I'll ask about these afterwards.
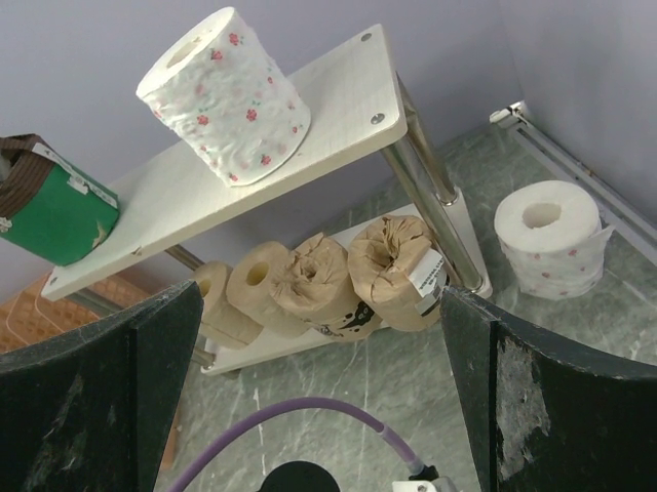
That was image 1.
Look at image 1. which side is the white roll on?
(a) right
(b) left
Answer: b
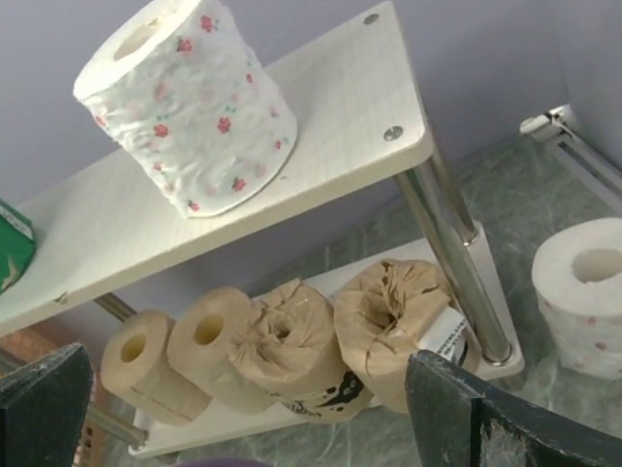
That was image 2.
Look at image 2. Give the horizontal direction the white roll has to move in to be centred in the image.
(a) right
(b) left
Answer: a
